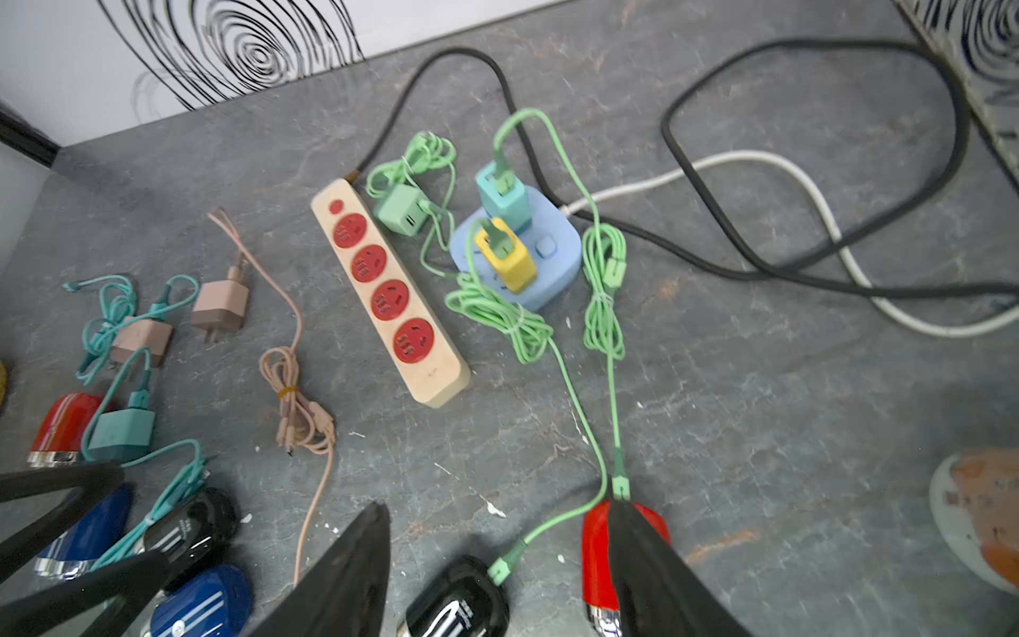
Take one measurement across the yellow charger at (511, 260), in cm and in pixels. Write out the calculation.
Actual span: about 5.5 cm
Edge pixels: (485, 223), (528, 285)
Span in pixels = sqrt((528 - 485)^2 + (285 - 223)^2) = 75 px
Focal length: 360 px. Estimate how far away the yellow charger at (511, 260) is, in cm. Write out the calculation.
Depth = focal length * actual span / span in pixels = 360 * 5.5 / 75 = 26.4 cm
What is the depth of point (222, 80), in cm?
53.9
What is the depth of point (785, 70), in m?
0.340
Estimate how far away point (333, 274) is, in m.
0.379
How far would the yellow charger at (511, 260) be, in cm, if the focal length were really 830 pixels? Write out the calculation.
Depth = focal length * actual span / span in pixels = 830 * 5.5 / 75 = 60.9 cm
